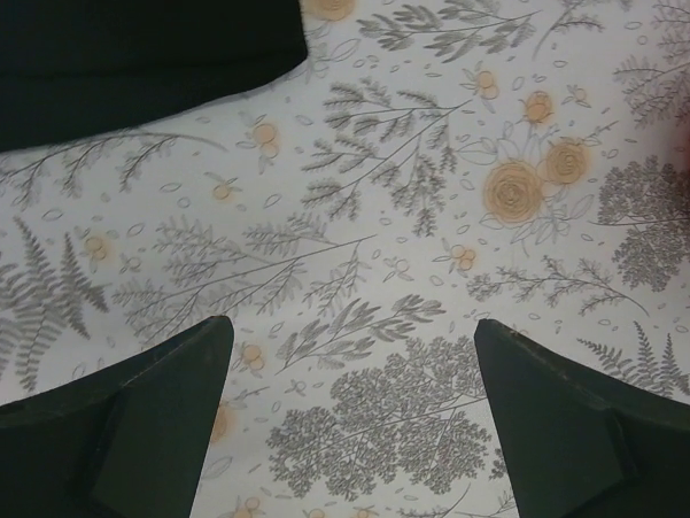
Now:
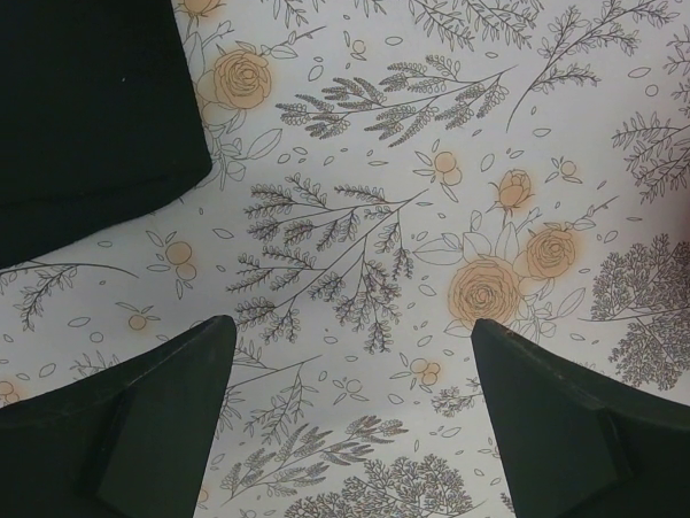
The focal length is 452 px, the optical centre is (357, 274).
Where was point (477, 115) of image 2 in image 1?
[511, 45]
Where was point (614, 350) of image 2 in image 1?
[616, 252]
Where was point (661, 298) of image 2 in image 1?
[653, 209]
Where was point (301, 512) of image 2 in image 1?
[346, 386]
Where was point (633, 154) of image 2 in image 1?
[629, 88]
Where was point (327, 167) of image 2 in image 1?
[393, 74]
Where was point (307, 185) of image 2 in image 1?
[375, 87]
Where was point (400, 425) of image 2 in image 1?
[439, 306]
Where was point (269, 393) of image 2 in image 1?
[328, 266]
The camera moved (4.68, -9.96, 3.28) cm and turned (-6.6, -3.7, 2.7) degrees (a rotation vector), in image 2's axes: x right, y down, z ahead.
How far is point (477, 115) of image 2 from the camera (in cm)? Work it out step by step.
Match in image 1: (511, 45)
Lens distortion: small
With the camera's turn undone = (511, 45) rotated by (6.6, 3.7, -2.7) degrees = (543, -40)
Parallax in y = -40 - 115 = -155 px
Pixels from centre = -40 - 274 = -314 px
Depth = (focal length · move down - pixels from centre · move ahead) / parallax = (452 · (-9.96) - (-314) · 3.28) / (-155) = (-4501.92 - (-1029.92)) / (-155) = -3472 / (-155) = 22.4 cm
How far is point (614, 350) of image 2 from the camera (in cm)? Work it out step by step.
Match in image 1: (616, 252)
Lens distortion: small
With the camera's turn undone = (616, 252) rotated by (6.6, 3.7, -2.7) degrees = (658, 184)
Parallax in y = 184 - 350 = -166 px
Pixels from centre = 184 - 274 = -90 px
Depth = (focal length · move down - pixels from centre · move ahead) / parallax = (452 · (-9.96) - (-90) · 3.28) / (-166) = (-4501.92 - (-295.2)) / (-166) = -4206.72 / (-166) = 25.3 cm
